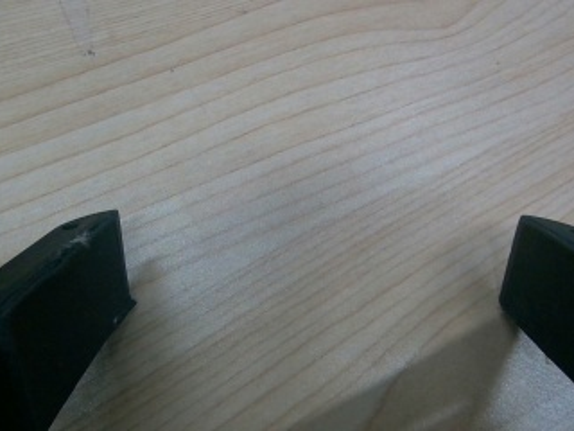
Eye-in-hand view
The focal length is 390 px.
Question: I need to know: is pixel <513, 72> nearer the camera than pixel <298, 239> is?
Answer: No.

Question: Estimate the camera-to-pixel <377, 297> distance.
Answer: 11.0 cm.

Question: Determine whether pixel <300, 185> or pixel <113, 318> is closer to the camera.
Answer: Pixel <113, 318>.

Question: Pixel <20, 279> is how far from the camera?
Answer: 6.0 cm.

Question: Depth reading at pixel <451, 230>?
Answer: 11.8 cm.

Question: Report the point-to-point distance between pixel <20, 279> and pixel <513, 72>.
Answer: 15.7 cm.

